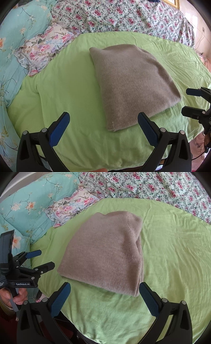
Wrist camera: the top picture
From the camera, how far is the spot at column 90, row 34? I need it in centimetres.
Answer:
46.4 centimetres
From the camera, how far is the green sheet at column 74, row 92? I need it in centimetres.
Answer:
23.4 centimetres
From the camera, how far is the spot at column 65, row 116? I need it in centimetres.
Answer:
9.5 centimetres
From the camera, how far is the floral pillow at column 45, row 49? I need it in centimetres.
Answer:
32.2 centimetres
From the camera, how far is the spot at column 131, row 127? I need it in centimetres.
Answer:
16.2 centimetres
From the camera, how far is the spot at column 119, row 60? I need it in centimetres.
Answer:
22.6 centimetres
